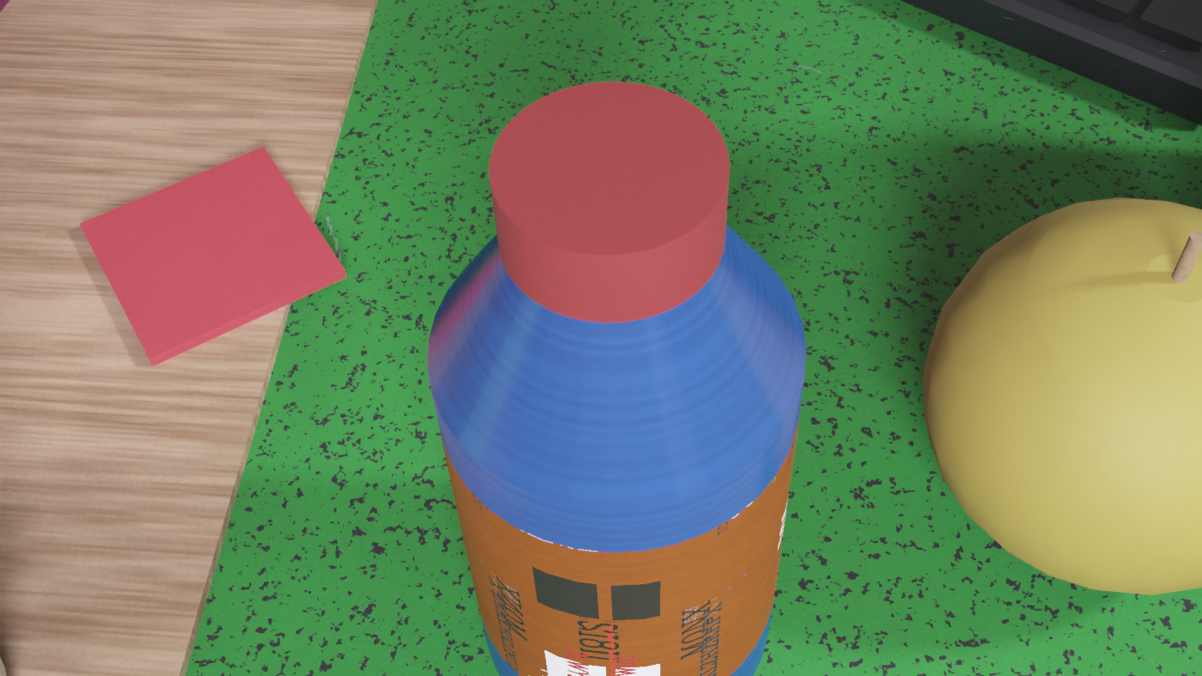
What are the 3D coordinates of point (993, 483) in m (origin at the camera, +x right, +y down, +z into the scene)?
(0.068, 0.025, 0.243)

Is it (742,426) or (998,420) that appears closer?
(742,426)

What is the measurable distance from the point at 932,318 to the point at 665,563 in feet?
0.437

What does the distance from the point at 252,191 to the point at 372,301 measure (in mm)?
43

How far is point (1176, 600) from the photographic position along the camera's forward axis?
27.1 cm

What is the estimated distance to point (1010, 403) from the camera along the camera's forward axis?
0.237 m

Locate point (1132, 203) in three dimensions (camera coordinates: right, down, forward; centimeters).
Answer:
(9.4, -2.4, 25.1)

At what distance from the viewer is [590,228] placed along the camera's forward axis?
17.0 cm

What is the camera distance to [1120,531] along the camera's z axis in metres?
0.233

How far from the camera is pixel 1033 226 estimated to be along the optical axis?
25.5 centimetres

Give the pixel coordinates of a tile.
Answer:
(210, 254)

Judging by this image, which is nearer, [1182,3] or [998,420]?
[998,420]

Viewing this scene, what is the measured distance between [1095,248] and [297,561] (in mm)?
162

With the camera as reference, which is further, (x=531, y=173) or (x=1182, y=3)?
(x=1182, y=3)

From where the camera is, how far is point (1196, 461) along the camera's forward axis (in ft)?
0.738

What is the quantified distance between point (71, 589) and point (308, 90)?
5.66 inches

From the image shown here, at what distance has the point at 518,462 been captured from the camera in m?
0.191

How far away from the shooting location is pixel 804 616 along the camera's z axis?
27.1 cm
